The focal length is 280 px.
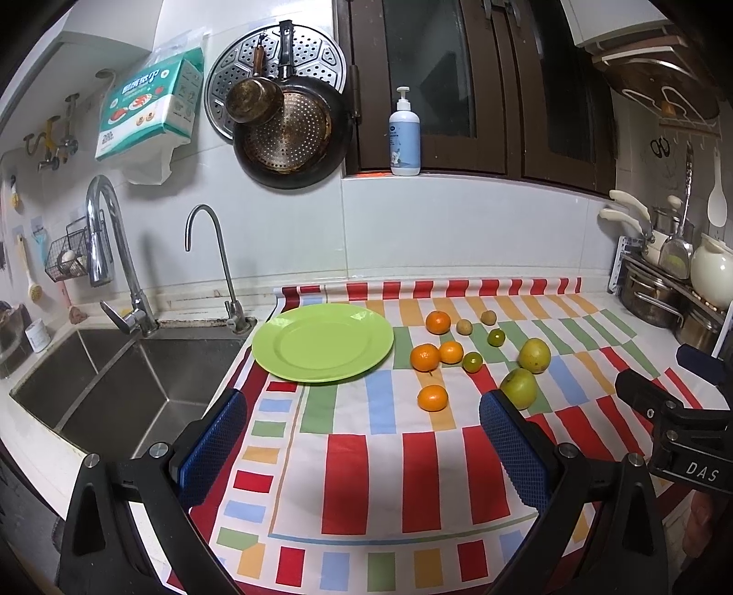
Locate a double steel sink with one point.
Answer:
(115, 389)

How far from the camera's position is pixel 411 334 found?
460mm

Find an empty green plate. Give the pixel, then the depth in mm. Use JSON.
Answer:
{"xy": [322, 342], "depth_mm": 441}

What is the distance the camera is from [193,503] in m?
0.057

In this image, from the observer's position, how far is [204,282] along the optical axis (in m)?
0.587

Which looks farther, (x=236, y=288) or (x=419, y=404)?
(x=236, y=288)

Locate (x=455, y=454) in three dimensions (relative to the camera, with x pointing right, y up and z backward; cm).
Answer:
(9.4, -14.8, -25.2)

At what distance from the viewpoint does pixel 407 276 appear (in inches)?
22.68

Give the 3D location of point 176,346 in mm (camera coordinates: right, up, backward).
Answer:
(-410, -77, -516)

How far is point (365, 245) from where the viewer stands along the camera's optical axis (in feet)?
1.809

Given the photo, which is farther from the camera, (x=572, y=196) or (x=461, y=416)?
(x=572, y=196)

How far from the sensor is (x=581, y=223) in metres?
0.505

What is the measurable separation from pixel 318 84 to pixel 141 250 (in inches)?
22.40

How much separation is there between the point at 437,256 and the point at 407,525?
1.610 ft

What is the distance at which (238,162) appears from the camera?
46.4cm

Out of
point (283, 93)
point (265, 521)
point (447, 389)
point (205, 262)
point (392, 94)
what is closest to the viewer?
point (265, 521)

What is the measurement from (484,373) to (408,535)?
24.4cm

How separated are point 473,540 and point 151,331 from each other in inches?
28.42

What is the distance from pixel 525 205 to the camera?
499 millimetres
